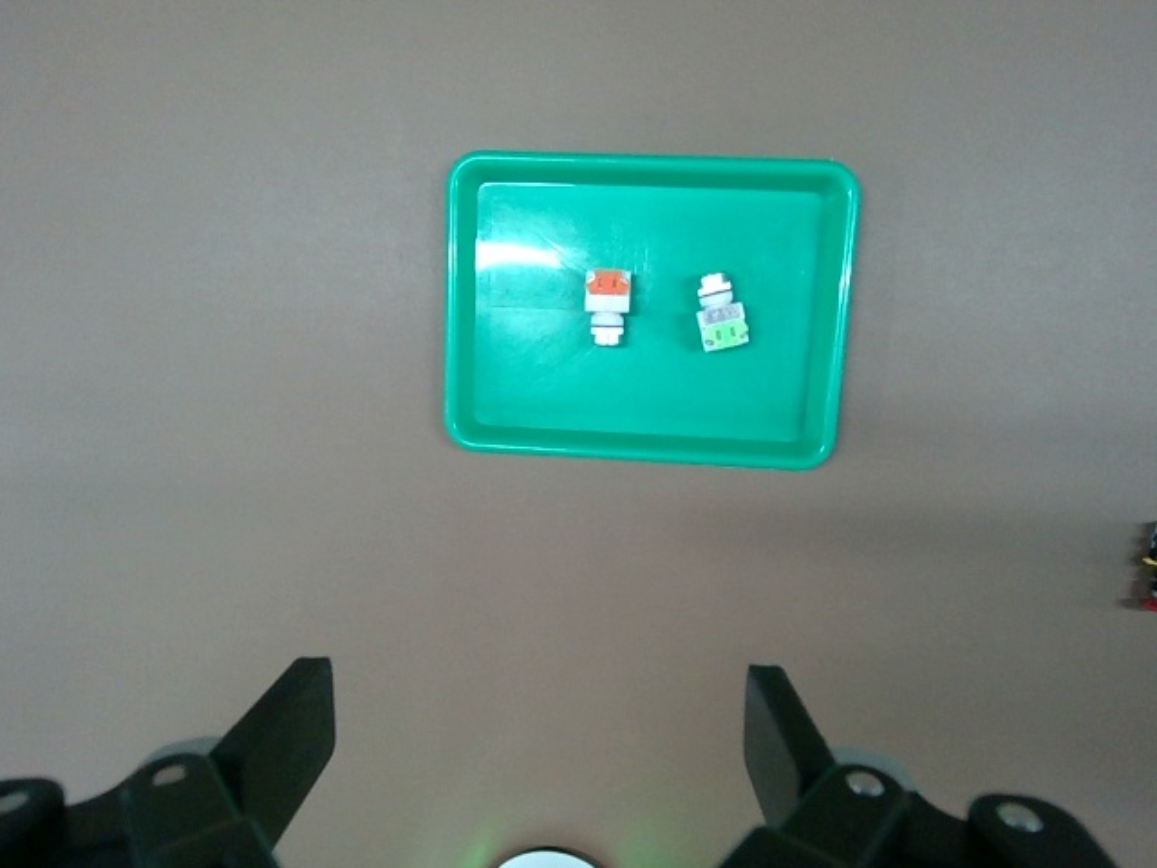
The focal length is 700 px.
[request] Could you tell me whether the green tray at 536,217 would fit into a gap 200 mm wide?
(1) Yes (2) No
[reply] 2
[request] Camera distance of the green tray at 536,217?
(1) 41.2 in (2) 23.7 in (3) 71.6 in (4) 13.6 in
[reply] 2
